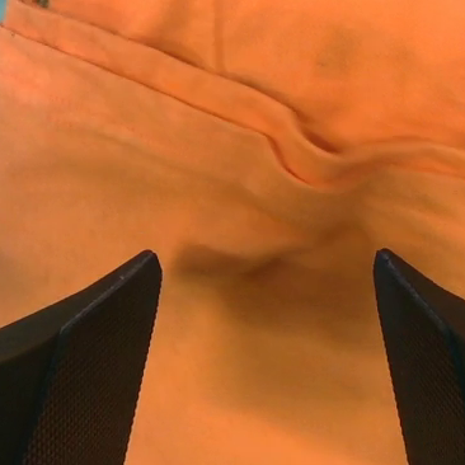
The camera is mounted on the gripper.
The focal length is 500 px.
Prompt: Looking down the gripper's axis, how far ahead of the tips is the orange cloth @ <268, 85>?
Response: 46 mm

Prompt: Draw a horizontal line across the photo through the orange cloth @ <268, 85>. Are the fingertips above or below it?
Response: below

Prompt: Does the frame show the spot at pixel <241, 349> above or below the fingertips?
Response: below

